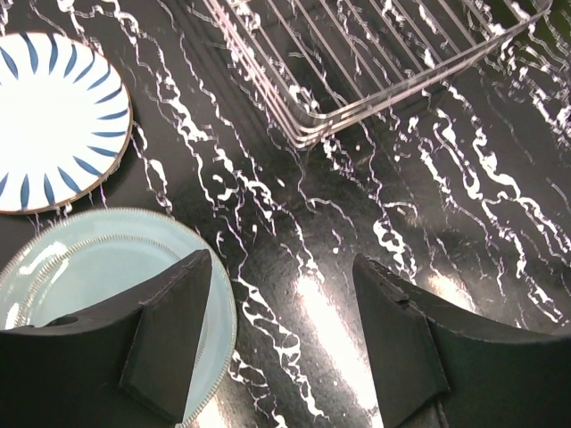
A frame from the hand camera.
<question>how much deeper in the frame is point x=112, y=50 than point x=390, y=385</question>
<answer>Approx. 0.301m</answer>
<question>What is the depth value of point x=184, y=34?</question>
<answer>Approx. 0.419m</answer>
<question>Please report the distance between the lens and point x=285, y=133.</question>
<answer>Approx. 0.403m</answer>
